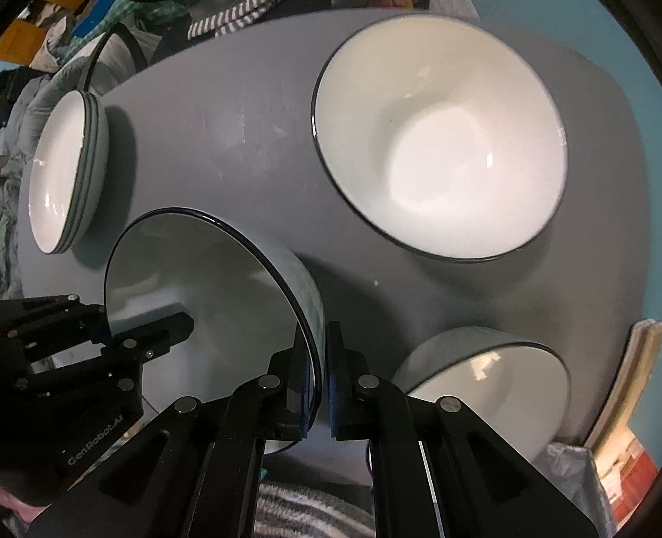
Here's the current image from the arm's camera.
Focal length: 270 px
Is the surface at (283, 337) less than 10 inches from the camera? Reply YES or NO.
YES.
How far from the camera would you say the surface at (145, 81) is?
About 6.0 inches.
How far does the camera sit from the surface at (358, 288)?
About 5.8 inches.
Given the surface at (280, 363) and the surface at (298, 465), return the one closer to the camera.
The surface at (280, 363).
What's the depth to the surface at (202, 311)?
About 5.8 inches.
